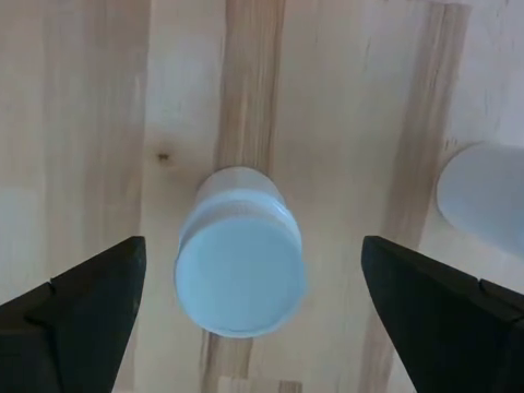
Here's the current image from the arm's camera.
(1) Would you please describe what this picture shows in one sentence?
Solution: A black two-fingered gripper is above a light wooden surface, with a pale, rounded container-like object between its fingers and another whitish object partly visible at the right edge.
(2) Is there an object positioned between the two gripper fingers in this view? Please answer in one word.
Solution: Yes
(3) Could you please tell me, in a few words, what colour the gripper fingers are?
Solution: Black
(4) how much left or right till im lined up with the pill bottle seen at [239, 265]
Solution: Left: 8 millimeters.
